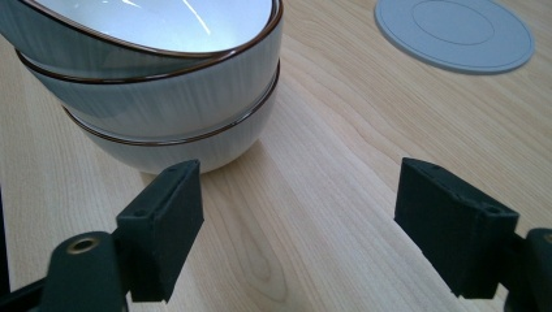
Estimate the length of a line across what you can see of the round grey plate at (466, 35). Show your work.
Physical span ≈ 15.2 cm
Edges: (386, 37), (531, 37)
Apparent span = 531 - 386 = 145 px
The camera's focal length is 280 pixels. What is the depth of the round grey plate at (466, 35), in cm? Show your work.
Distance = focal length × physical span / apparent span = 280 × 15.2 / 145 = 29.4 cm
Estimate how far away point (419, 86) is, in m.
0.25
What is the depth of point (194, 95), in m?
0.10
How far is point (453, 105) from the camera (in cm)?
23.4
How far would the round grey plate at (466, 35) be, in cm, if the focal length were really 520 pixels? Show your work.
Distance = focal length × physical span / apparent span = 520 × 15.2 / 145 = 54.5 cm
